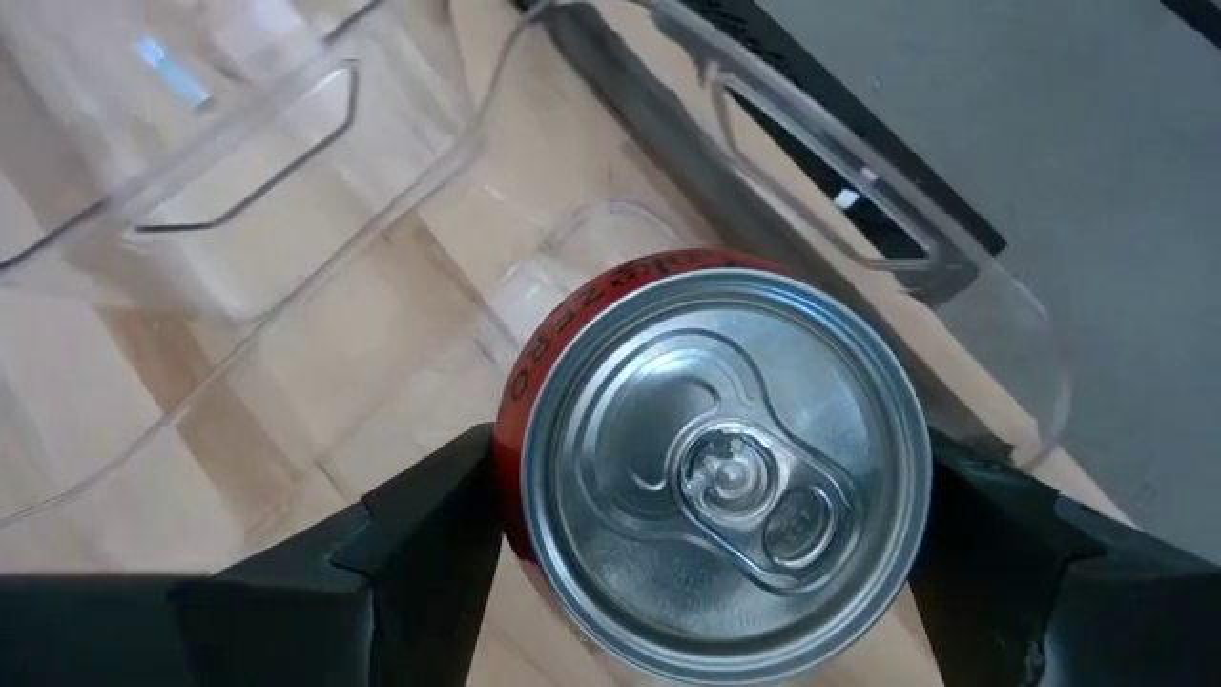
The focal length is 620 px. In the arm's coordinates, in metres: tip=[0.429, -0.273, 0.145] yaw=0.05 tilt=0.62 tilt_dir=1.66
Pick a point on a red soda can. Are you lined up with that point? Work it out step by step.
Red soda can: at (716, 468)
Spot straight below the gripper: (682, 452)
Error right in the image: about 0.003 m
Error up in the image: about -0.004 m
Image right, in the arm's axes = (cos(yaw), sin(yaw)) = (cos(0.05), sin(0.05)) = (0.999, 0.050)
Image up, in the arm's axes = (-sin(yaw), cos(yaw)) = (-0.050, 0.999)
Move = error right * image right + error up * image up = 0.003 * (0.999, 0.050) + (-0.004) * (-0.050, 0.999) = (0.003, -0.004) m
New position = tip + move = (0.429, -0.273) + (0.003, -0.004) = (0.432, -0.277) m
Length of the move = sqrt(0.003^2 + (-0.004)^2) = 0.005 m
Lined up (within 0.02 m)? 0.005 < 0.02, so yes
